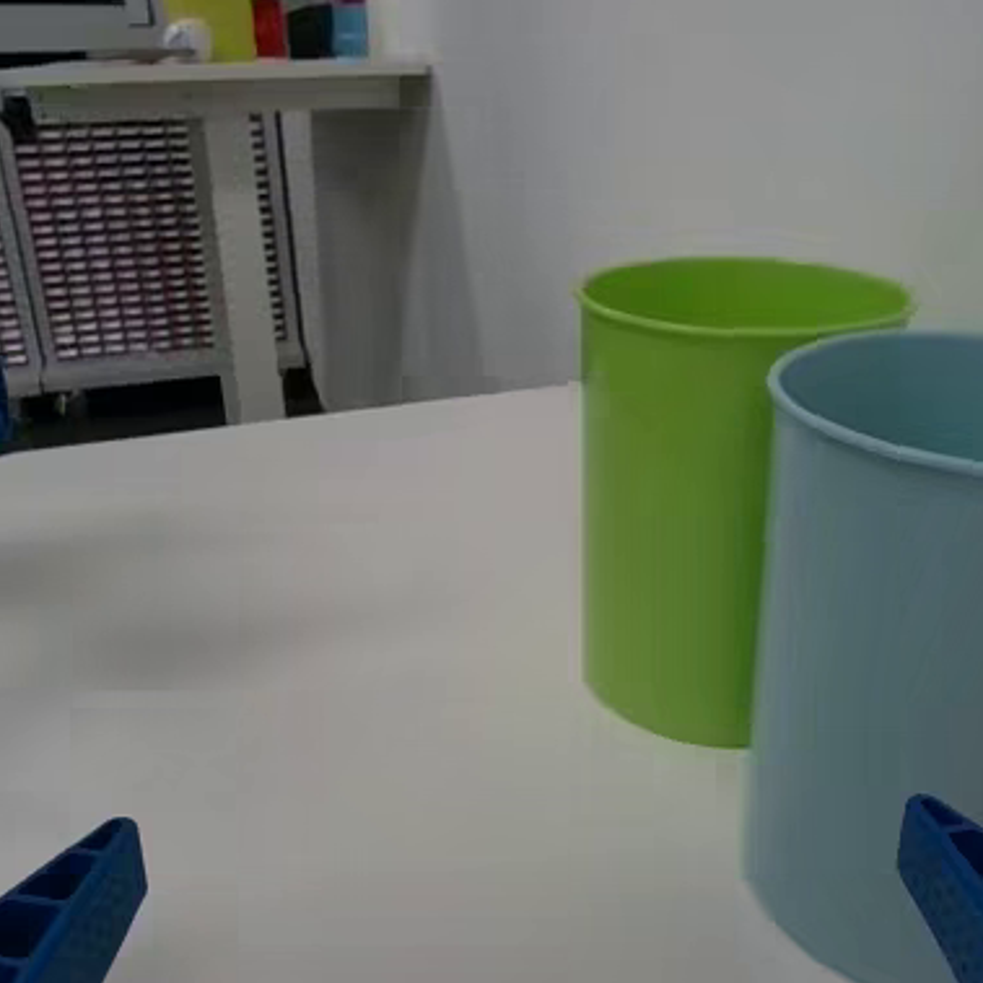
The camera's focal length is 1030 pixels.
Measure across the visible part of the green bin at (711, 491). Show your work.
True span ≈ 25.9 cm
Edge pixels: (597, 695), (762, 261)
Apparent span = √((762 - 597)² + (695 - 261)²) = 464 px
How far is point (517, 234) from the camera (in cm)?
126.7
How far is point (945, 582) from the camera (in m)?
0.310
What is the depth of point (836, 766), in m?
0.366
